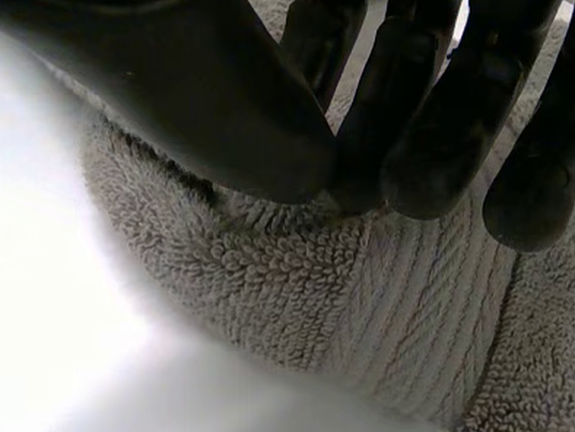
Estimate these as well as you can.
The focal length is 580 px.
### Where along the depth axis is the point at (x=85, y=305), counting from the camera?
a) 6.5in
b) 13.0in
a) 6.5in

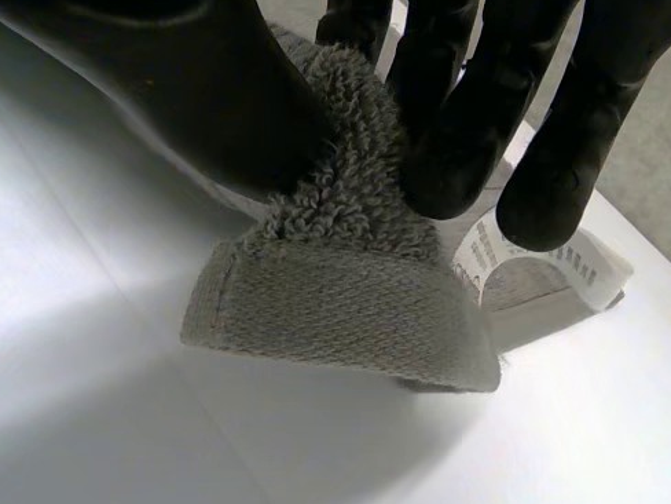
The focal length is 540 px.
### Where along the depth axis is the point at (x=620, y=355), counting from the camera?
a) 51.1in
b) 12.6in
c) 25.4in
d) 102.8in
b) 12.6in

